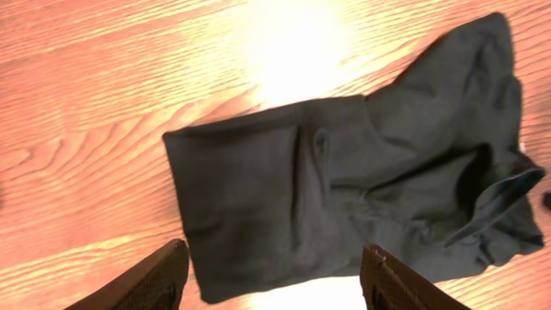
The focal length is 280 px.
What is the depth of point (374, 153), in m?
0.321
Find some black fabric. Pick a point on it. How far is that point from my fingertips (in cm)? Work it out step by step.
Where the fingertips would meet: pixel (273, 254), depth ≈ 9.5 cm
Black fabric: pixel (393, 168), depth ≈ 31.8 cm
Ahead = object depth - fingertip depth = 31.8 - 9.5 = 22.3 cm
Right of the fingertips ≈ 13.4 cm
Down from the fingertips ≈ -1.9 cm
Total distance = √(ahead² + right² + down²) = √(22.3² + 13.4² + (-1.9)²) = 26.1 cm
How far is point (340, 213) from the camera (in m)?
0.318
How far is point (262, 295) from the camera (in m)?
0.345
